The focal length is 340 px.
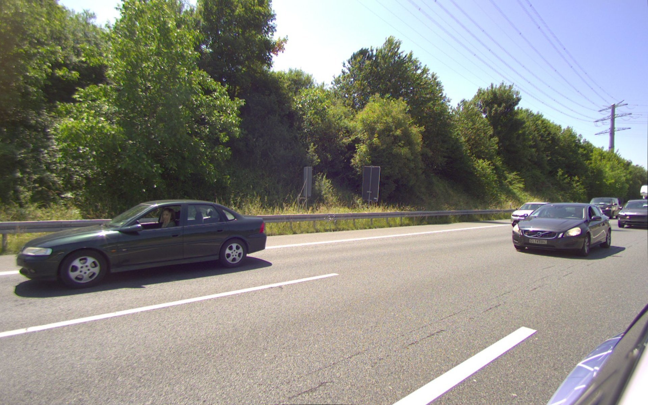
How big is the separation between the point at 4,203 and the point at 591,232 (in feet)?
61.6

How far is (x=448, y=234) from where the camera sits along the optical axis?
575 inches

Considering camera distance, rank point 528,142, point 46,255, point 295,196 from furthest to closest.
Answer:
point 528,142, point 295,196, point 46,255

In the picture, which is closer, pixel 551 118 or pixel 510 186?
pixel 510 186

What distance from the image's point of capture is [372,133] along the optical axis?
24.3 metres

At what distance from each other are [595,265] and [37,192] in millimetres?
17489

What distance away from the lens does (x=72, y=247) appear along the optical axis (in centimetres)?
539

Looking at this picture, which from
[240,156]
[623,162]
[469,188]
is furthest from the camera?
[623,162]

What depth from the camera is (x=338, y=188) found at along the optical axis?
23533 millimetres

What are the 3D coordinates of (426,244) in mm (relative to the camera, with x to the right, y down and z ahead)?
(3554, 1455, 11153)

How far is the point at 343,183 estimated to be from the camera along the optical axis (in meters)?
24.5

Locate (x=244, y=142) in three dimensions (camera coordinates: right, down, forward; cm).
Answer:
(-528, -377, 2343)

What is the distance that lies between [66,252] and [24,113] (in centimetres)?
1433

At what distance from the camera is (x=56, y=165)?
1363 centimetres

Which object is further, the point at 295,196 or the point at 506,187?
the point at 506,187

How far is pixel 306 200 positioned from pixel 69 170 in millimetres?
11127

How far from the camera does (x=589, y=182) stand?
6318 centimetres

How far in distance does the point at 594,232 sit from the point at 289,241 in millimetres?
9040

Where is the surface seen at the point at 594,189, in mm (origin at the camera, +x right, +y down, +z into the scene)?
(51693, -1591, 62968)

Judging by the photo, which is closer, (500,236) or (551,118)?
(500,236)

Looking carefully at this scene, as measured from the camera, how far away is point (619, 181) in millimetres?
66883

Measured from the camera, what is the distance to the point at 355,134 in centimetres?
2615

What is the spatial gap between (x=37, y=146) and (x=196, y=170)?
6.18 m
